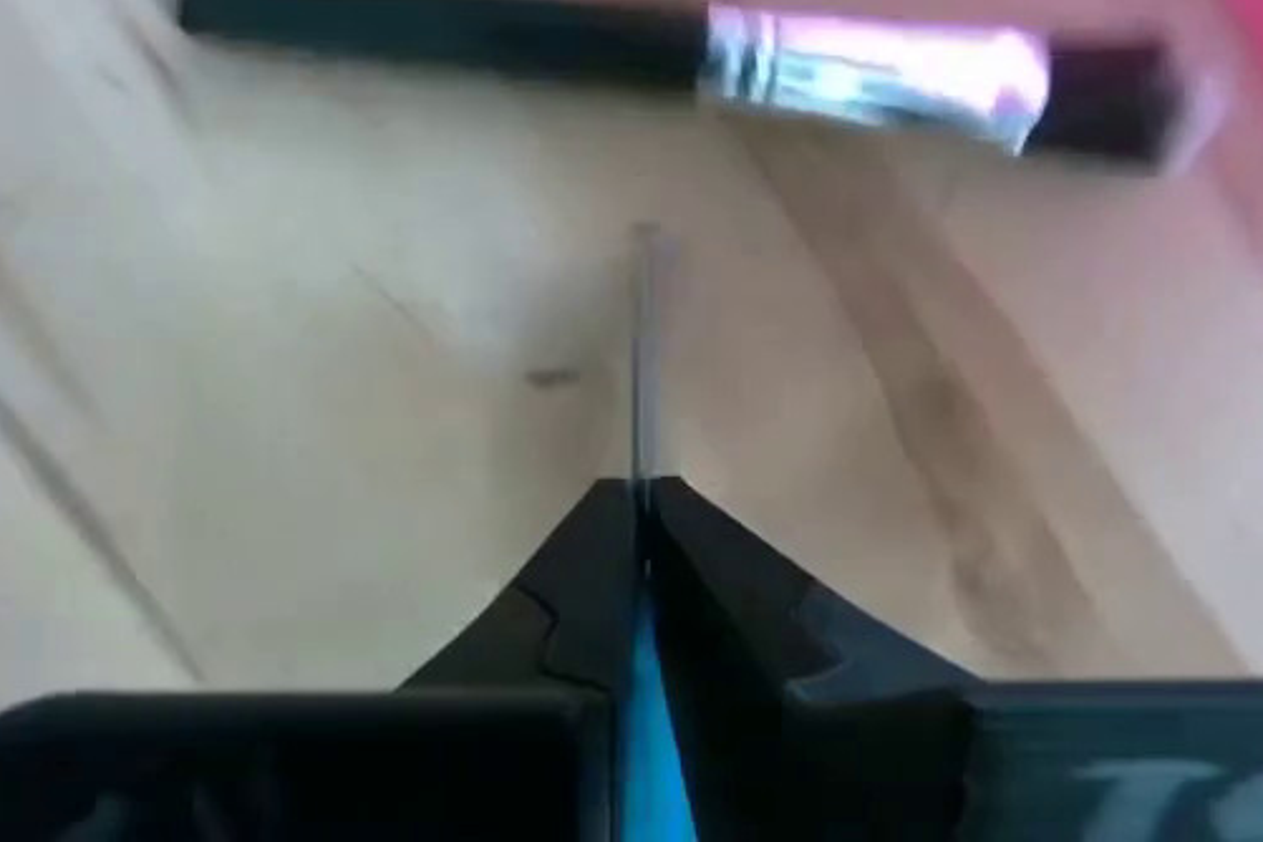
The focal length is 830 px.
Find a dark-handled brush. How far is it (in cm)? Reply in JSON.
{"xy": [1097, 99], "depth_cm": 11.1}
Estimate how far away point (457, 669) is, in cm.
6.1
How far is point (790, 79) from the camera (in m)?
0.112
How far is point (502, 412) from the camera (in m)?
0.129
